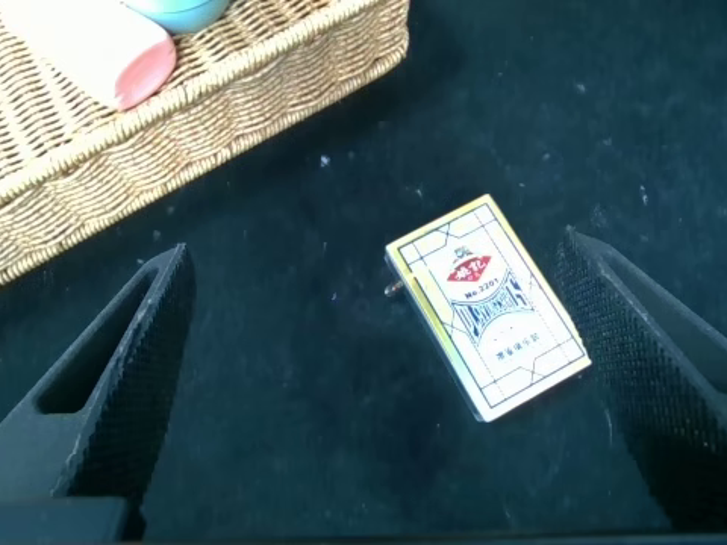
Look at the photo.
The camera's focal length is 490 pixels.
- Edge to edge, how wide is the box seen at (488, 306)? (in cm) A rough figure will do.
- Roughly 6 centimetres.
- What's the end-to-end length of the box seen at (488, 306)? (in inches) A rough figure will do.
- Roughly 4 inches.
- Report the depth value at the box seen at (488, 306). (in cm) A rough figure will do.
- The depth is 24 centimetres.
